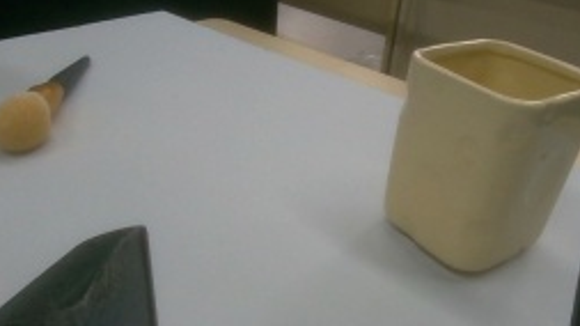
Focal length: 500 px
The cup at [500, 106] is roughly 9.7 centimetres across.
